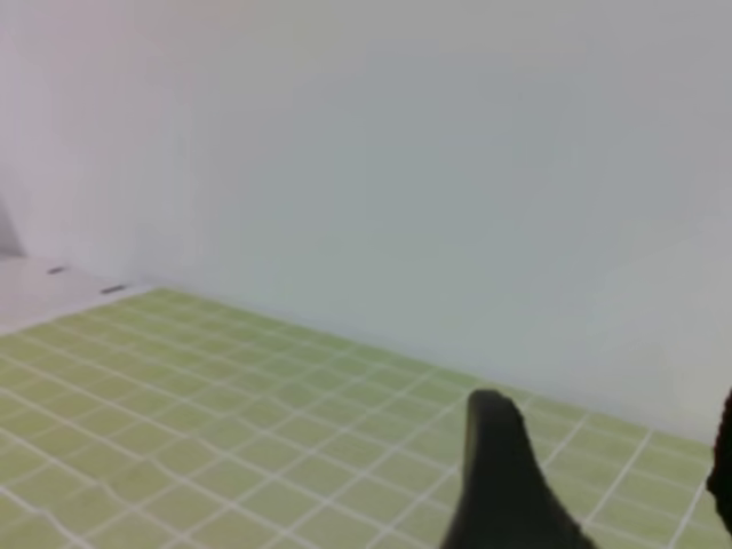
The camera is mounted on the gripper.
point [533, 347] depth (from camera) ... 23.2 inches
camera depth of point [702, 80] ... 18.2 inches
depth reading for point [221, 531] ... 16.4 inches
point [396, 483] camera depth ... 18.3 inches
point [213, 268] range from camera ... 32.1 inches
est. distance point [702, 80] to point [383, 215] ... 11.1 inches
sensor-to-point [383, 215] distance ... 25.5 inches
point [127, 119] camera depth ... 33.0 inches
